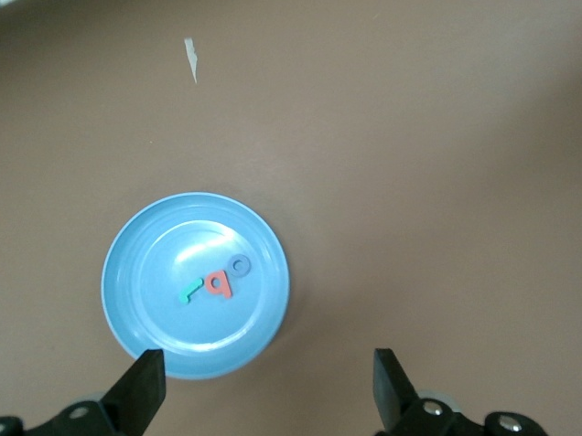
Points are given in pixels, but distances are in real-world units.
Question: Judging from the image, how far is the point at (98, 261) from the point at (37, 381)?
Answer: 14.2 cm

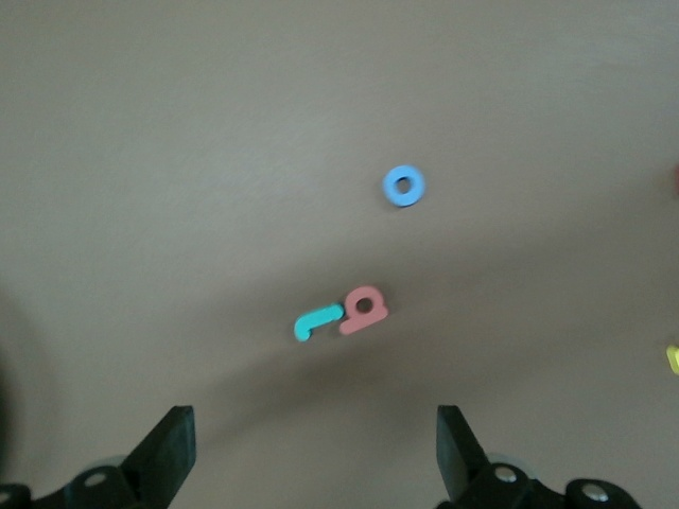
Question: Judging from the image, how far is the point at (598, 165) from the point at (631, 260)?
Answer: 7.0 cm

